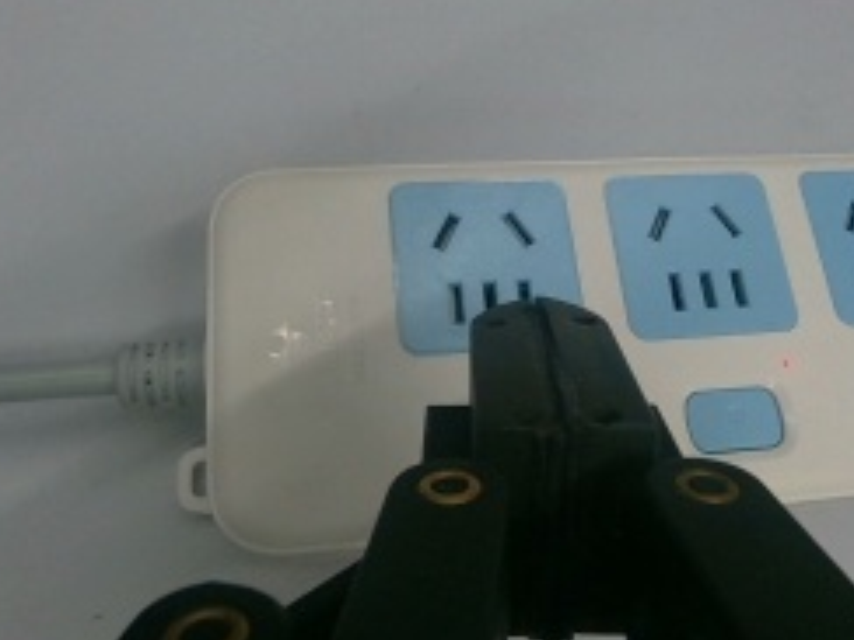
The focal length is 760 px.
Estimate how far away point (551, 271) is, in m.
0.142
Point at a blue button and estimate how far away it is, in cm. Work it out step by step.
Location: (733, 410)
Endpoints: (687, 421), (782, 421)
Span in the image = 782 - 687 = 95 px
Physical span ~ 1.8 cm
Distance = focal length * physical span / span in the image = 760 * 1.8 / 95 = 14.4 cm
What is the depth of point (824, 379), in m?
0.142
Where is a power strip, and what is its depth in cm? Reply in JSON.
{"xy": [813, 288], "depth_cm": 14.8}
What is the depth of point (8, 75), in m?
0.179
